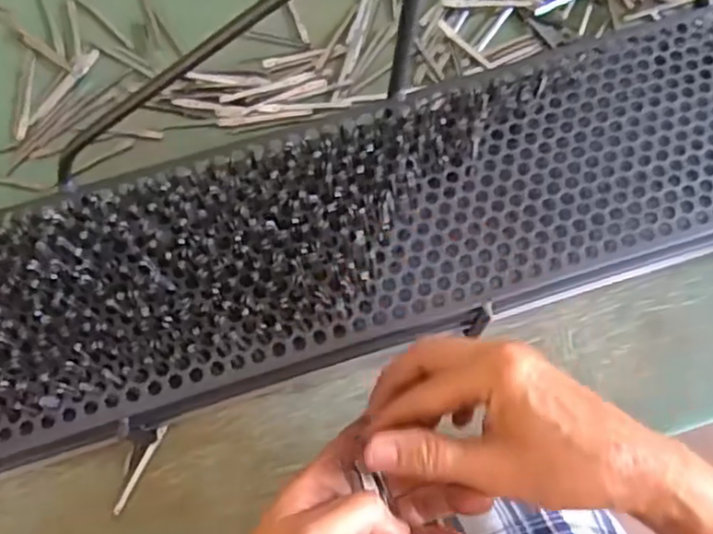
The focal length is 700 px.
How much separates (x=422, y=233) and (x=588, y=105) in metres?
0.135

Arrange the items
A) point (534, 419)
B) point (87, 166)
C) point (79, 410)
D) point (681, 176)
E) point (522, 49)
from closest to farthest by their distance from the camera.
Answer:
point (534, 419), point (79, 410), point (681, 176), point (87, 166), point (522, 49)

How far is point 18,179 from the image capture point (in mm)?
485

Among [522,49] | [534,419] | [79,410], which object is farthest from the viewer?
[522,49]

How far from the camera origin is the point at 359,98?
0.518 metres

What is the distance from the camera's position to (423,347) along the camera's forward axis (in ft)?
1.172

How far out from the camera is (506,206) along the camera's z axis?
0.421 m

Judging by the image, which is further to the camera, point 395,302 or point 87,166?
point 87,166

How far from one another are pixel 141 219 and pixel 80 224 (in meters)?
0.035

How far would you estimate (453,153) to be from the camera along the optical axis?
1.405ft

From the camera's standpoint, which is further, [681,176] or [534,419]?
[681,176]

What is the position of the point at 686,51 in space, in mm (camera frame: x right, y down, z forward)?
(211, -138, 463)

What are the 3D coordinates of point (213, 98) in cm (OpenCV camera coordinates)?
(-10.4, -12.1, 51.2)

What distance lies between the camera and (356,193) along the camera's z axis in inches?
15.97

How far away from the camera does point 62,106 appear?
510mm

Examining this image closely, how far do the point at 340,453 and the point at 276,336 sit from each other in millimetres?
79

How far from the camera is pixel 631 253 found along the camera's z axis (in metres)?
0.412

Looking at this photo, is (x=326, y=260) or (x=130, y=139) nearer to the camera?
(x=326, y=260)

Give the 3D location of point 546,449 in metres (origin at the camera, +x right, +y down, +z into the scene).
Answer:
(0.081, 0.078, 0.298)

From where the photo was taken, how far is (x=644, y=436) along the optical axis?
1.008ft

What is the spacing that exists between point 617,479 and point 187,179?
276 millimetres

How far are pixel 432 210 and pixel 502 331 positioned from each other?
0.366 ft
